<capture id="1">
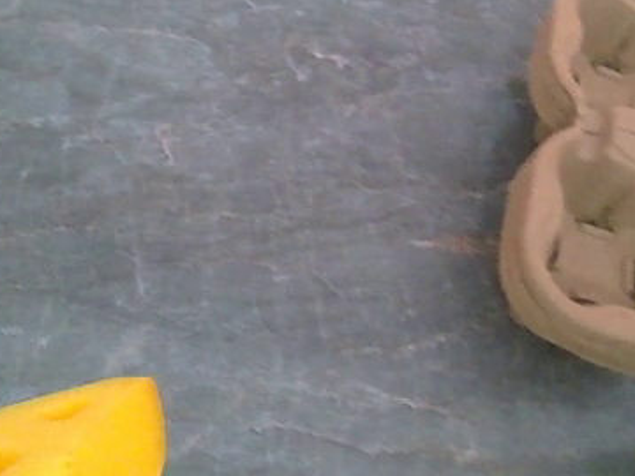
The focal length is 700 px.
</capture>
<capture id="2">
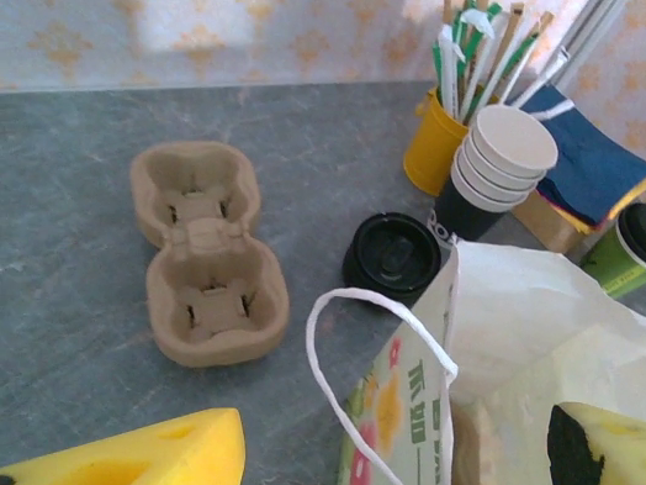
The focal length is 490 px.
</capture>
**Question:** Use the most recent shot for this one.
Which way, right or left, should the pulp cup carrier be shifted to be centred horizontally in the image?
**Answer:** right

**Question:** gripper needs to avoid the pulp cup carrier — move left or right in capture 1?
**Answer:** left

